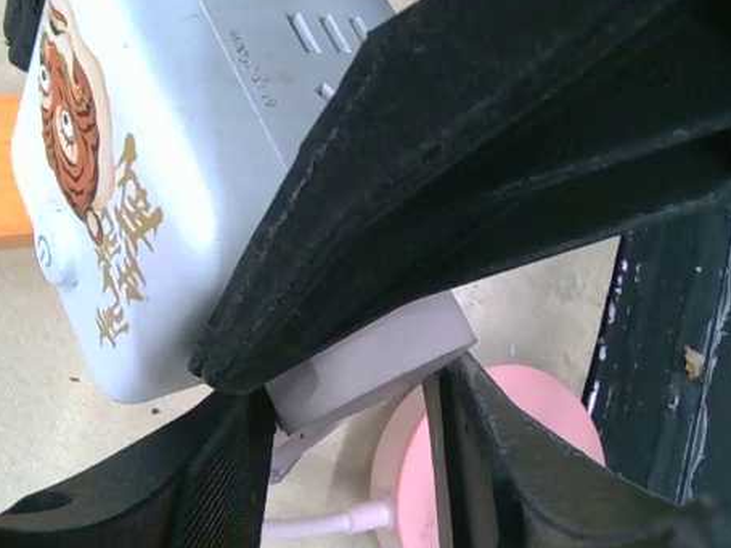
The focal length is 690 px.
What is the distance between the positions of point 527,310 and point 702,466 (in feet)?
0.39

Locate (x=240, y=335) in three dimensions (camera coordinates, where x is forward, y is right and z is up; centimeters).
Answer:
(8.5, -1.5, -0.7)

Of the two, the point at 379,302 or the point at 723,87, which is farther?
the point at 379,302

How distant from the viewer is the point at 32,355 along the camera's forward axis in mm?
262

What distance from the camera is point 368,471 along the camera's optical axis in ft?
0.97

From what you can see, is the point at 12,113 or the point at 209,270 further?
the point at 12,113

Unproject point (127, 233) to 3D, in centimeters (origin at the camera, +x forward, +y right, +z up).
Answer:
(9.5, -3.2, 0.6)

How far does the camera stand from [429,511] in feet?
0.88

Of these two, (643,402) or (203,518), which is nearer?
(203,518)

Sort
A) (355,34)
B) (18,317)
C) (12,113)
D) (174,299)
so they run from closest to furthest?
(174,299) → (355,34) → (12,113) → (18,317)

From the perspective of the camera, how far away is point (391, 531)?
0.880 ft

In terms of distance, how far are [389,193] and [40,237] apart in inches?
2.83

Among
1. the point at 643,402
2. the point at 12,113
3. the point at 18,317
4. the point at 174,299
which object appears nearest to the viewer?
the point at 174,299

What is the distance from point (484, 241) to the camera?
0.09m

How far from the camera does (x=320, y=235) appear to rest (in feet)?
0.23

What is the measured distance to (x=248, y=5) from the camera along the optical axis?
0.336ft

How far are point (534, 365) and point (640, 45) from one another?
266 mm

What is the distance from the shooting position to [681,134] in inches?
2.86

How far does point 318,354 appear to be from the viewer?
4.03 inches

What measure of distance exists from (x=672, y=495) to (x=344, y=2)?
305 mm

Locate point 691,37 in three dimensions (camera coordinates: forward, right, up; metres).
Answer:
(0.072, 0.035, 0.026)

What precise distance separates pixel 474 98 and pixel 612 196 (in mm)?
47
